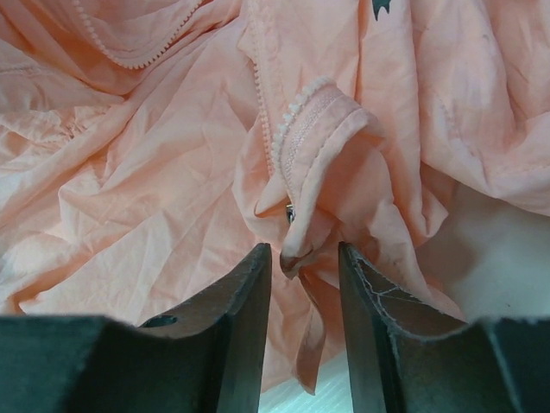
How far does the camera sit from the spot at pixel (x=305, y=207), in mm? The spot at pixel (x=305, y=207) sits about 121 mm away.
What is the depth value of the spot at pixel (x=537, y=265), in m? The spot at pixel (x=537, y=265) sits about 0.153 m away.
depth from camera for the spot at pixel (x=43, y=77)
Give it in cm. 17.3 cm.
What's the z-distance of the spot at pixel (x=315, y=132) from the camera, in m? I'd say 0.115 m.
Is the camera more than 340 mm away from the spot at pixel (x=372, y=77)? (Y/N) N
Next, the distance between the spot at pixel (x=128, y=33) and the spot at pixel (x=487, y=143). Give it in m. Around 0.219 m.
